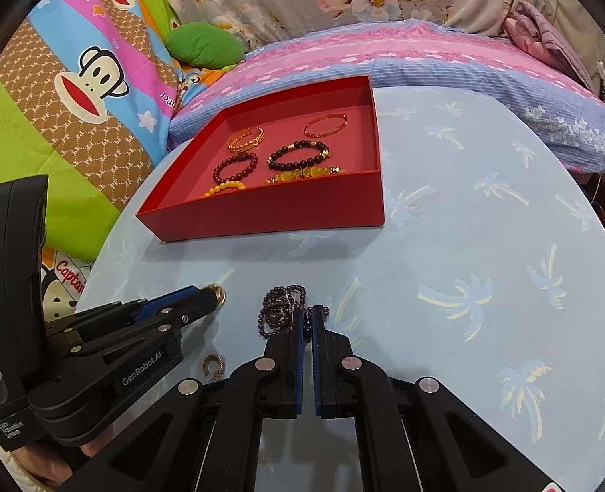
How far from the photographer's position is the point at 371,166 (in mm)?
221

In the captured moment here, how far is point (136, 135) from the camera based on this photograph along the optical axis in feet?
1.32

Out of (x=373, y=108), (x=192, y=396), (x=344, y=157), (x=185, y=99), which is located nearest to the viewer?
(x=192, y=396)

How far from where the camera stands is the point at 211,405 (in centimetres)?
6.2

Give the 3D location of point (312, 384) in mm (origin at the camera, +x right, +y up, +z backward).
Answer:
(6, -80, -128)

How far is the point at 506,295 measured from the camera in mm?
117

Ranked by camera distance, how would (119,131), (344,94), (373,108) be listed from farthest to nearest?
(119,131) → (344,94) → (373,108)

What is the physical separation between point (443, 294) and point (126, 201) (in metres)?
0.52

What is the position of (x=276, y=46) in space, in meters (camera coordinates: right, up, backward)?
(-0.120, 0.878, -0.825)

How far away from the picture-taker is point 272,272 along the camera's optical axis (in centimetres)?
18.5

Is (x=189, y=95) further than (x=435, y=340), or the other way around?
(x=189, y=95)

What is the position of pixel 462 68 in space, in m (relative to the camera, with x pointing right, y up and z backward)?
(0.295, 0.336, -0.300)

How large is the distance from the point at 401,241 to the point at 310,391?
0.12m

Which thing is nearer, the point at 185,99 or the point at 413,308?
the point at 413,308

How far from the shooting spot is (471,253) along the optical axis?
142 millimetres

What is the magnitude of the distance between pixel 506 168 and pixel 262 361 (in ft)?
0.85

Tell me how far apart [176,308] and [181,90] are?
2.431ft

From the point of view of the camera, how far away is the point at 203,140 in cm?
31.8

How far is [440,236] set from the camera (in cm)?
15.8

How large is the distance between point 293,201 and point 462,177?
0.500 ft

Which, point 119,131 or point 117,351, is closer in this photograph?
point 117,351

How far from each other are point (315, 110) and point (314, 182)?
0.25m

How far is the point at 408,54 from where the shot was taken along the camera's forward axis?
379mm
